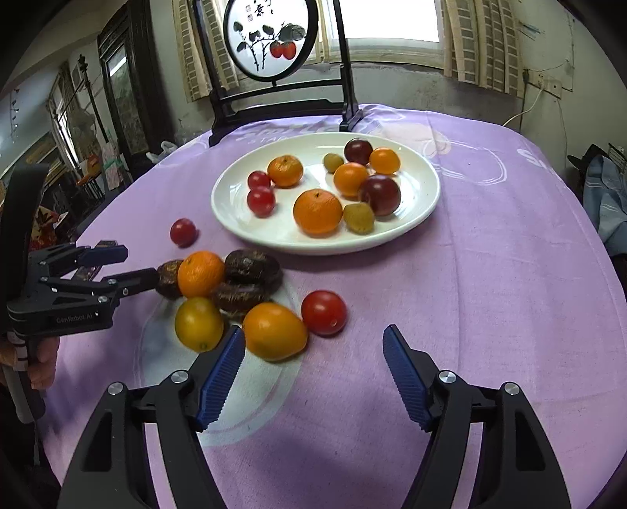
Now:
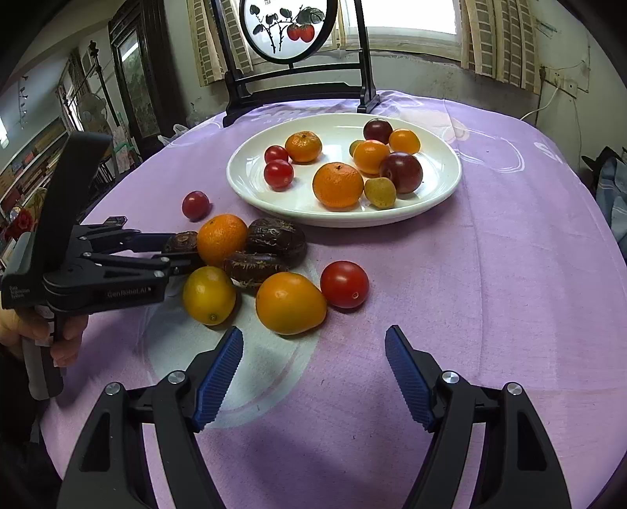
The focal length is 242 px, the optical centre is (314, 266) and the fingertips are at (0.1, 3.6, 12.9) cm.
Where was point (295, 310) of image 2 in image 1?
[278, 337]
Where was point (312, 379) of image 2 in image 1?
[296, 400]
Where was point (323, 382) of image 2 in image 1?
[306, 402]
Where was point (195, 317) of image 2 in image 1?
[187, 345]
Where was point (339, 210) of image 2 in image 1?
[320, 236]
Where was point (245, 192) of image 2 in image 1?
[228, 221]
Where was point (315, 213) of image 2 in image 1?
[294, 243]
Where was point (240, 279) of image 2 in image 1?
[227, 309]
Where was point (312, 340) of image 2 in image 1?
[296, 365]
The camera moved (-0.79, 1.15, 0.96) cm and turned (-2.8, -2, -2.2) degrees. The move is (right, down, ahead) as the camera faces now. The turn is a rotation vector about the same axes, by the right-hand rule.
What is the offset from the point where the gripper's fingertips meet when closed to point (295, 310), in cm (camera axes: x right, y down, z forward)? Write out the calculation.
In image 1: (278, 337)
Lens distortion: too large to triangulate
Estimated depth ≈ 12.7 cm
Right of the camera = (x - centre x) · depth / focal length = (295 - 314) · 12.7 / 242 = -1.0 cm
Down from the camera = (y - centre y) · depth / focal length = (310 - 266) · 12.7 / 242 = 2.3 cm
From the fingertips = (right, down, depth) - fingertips = (-1.0, 2.3, 12.7) - (0.1, 3.6, 12.9) = (-1.1, -1.3, -0.2) cm
If I closed now, would that point be between the fingertips? maybe
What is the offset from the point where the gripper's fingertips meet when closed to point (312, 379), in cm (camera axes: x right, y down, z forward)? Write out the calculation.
In image 1: (296, 400)
Lens distortion: too large to triangulate
Estimated depth ≈ 12.7 cm
Right of the camera ≈ -0.2 cm
Down from the camera ≈ 6.4 cm
From the fingertips = (right, down, depth) - fingertips = (-0.2, 6.4, 12.7) - (0.1, 3.6, 12.9) = (-0.3, 2.8, -0.2) cm
If I closed now, would that point be between the fingertips? no
